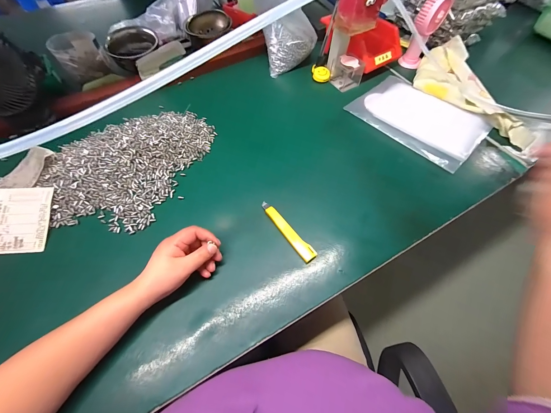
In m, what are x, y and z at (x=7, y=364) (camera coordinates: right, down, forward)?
(-0.290, 0.171, 0.258)

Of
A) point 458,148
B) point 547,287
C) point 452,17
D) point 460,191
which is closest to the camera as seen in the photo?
point 547,287

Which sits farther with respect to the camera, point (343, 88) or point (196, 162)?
point (343, 88)

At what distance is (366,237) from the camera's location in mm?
518

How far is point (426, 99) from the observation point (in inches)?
22.11

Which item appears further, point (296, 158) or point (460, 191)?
point (296, 158)

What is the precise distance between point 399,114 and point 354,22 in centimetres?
21.5

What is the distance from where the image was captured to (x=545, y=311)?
27.4 cm

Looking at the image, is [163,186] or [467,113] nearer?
[163,186]

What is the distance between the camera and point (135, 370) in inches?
12.03

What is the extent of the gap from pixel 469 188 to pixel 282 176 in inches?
14.23

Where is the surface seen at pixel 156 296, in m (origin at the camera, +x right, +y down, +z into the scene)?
(-0.154, 0.117, 0.310)

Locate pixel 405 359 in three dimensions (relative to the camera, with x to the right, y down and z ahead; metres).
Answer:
(0.241, 0.282, 0.441)

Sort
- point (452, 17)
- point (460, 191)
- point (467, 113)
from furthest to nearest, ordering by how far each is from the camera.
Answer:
point (452, 17) → point (467, 113) → point (460, 191)

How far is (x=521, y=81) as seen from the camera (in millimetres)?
930

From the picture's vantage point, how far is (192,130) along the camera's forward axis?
506mm

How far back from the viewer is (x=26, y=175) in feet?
1.47

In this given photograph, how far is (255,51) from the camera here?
2.082ft

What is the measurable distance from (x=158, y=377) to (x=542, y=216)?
0.49 meters

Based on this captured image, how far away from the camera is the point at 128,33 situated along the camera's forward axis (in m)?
0.59

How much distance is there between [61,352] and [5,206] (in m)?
0.31

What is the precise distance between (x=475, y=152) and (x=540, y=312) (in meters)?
0.32

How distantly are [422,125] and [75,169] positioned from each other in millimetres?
711
